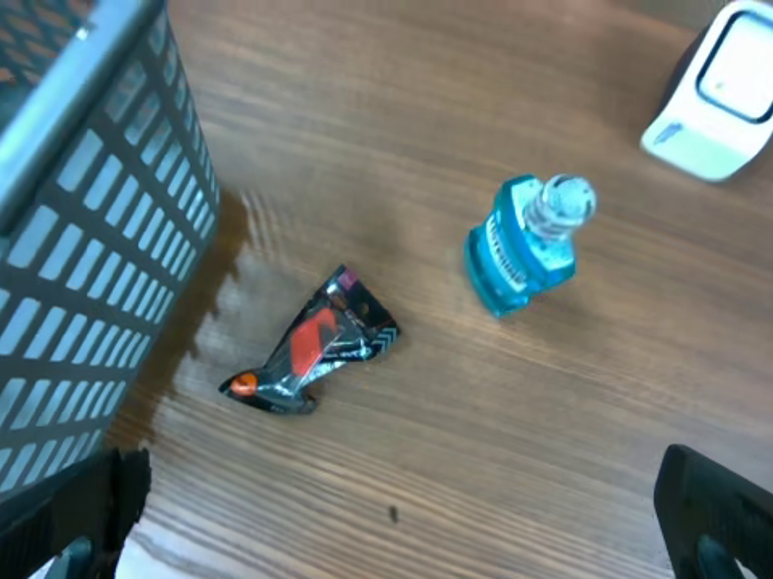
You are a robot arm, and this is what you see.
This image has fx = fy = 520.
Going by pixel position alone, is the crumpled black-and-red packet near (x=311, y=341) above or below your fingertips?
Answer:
Above
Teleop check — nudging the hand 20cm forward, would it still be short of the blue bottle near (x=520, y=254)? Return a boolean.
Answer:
True
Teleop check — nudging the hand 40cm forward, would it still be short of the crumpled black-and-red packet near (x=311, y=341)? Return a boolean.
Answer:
False
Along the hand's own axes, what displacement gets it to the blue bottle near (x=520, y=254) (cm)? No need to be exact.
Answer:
right: 8, down: 6, forward: 25
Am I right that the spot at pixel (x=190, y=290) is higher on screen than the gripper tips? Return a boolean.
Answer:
True
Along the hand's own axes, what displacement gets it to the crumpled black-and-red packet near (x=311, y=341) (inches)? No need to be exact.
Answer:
left: 3, down: 6, forward: 11
